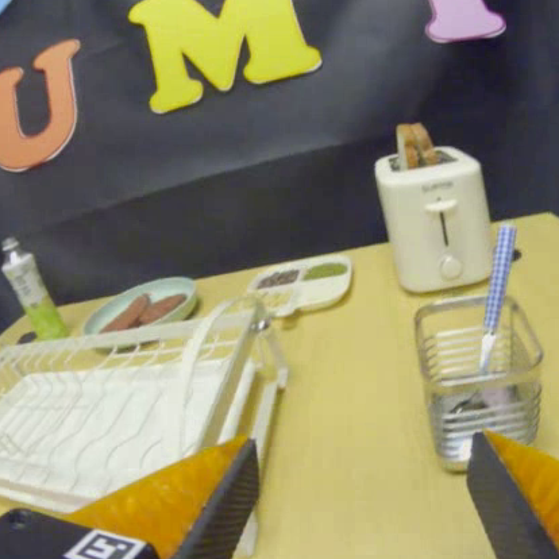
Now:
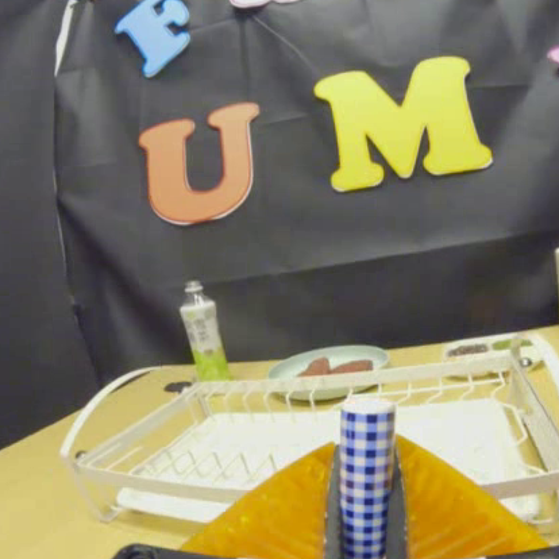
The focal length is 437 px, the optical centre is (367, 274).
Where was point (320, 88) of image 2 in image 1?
[135, 12]
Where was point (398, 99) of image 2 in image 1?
[216, 10]
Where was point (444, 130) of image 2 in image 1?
[266, 36]
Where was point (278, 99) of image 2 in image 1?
[98, 30]
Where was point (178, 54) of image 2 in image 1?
[8, 6]
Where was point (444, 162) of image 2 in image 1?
[267, 70]
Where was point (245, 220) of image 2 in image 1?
[75, 157]
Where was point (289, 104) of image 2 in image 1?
[108, 34]
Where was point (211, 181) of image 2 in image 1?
[40, 124]
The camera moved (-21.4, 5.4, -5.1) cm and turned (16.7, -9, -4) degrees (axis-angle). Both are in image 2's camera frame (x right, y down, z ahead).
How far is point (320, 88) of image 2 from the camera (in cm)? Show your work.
In image 1: (135, 12)
Lens distortion: too large to triangulate
Depth by eye: about 90.4 cm
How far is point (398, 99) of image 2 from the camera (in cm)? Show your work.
In image 1: (216, 10)
Lens distortion: too large to triangulate
Depth by eye: about 89.4 cm
